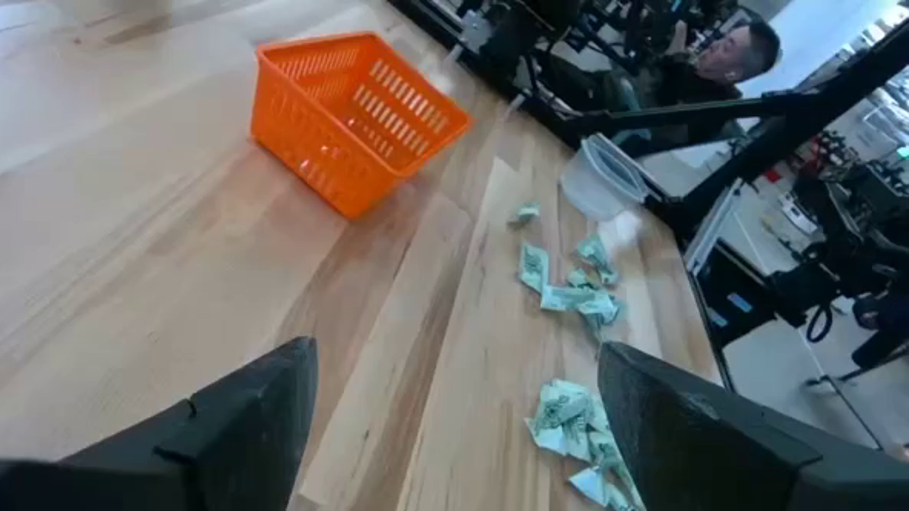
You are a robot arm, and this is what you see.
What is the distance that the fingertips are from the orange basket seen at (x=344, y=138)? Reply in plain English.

roughly 21.2 cm

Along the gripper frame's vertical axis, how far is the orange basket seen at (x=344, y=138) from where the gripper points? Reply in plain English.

Move the gripper 3.4 cm up.

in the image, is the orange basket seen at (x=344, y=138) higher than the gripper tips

Yes.

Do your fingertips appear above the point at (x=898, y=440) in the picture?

Yes.

